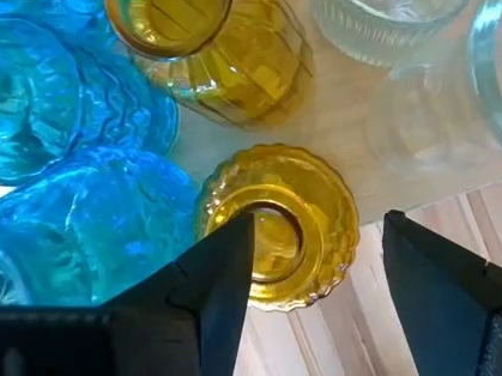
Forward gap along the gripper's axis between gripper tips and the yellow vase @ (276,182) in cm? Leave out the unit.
1.8
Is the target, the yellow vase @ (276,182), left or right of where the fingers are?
left
